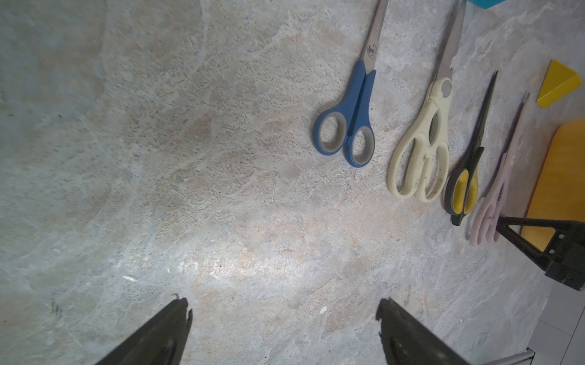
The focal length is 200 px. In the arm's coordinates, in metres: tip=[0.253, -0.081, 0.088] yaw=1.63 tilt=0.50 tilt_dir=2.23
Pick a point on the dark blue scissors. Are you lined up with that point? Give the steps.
Dark blue scissors: at (350, 112)
Spot straight below the gripper: (245, 240)
Gap right in the image ≈ 0.091 m
Gap up in the image ≈ 0.096 m
Image right, in the arm's axes = (cos(yaw), sin(yaw)) = (cos(1.63), sin(1.63)) = (-0.059, 0.998)
Image up, in the arm's axes = (-sin(yaw), cos(yaw)) = (-0.998, -0.059)
Move = gap right × image right + gap up × image up = 0.091 × (-0.059, 0.998) + 0.096 × (-0.998, -0.059) = (-0.101, 0.085) m
New position = tip + move = (0.253, -0.081) + (-0.101, 0.085) = (0.152, 0.004) m
Length of the move = √((-0.101)² + 0.085²) = 0.132 m
Lined up (within 0.02 m)? 0.132 ≥ 0.02, so no
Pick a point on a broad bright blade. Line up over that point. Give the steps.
Broad bright blade: at (443, 72)
Spot straight below the gripper: (245, 240)
Gap right in the image ≈ 0.206 m
Gap up in the image ≈ 0.137 m
Image right, in the arm's axes = (cos(yaw), sin(yaw)) = (cos(1.63), sin(1.63)) = (-0.059, 0.998)
Image up, in the arm's axes = (-sin(yaw), cos(yaw)) = (-0.998, -0.059)
Move = gap right × image right + gap up × image up = 0.206 × (-0.059, 0.998) + 0.137 × (-0.998, -0.059) = (-0.149, 0.198) m
New position = tip + move = (0.253, -0.081) + (-0.149, 0.198) = (0.104, 0.117) m
Length of the move = √((-0.149)² + 0.198²) = 0.248 m
Lined up before the move (within 0.02 m)? 0.248 ≥ 0.02, so no
